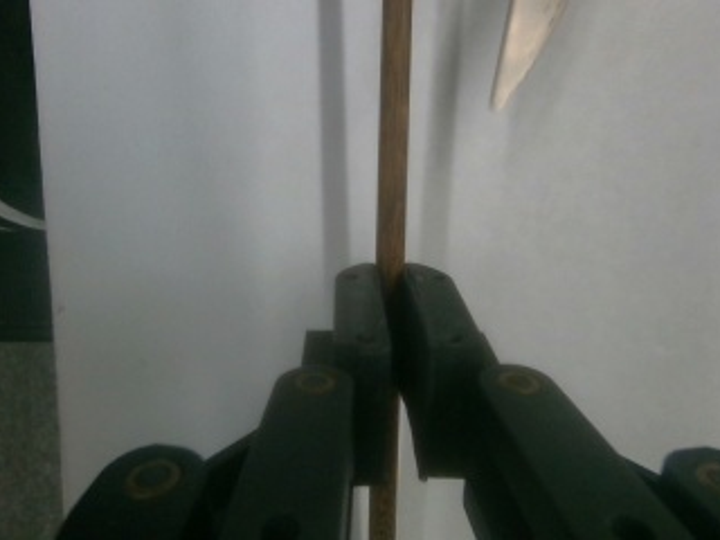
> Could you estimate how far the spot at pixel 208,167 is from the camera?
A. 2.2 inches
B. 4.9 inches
B
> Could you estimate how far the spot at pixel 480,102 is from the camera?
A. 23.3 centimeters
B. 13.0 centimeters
B
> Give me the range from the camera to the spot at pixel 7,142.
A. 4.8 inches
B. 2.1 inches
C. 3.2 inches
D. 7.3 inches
D
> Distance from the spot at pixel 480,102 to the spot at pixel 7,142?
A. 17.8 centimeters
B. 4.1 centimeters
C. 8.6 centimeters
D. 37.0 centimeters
A
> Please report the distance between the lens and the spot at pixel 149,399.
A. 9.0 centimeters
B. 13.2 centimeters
B
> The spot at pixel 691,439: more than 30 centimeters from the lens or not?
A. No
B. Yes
A
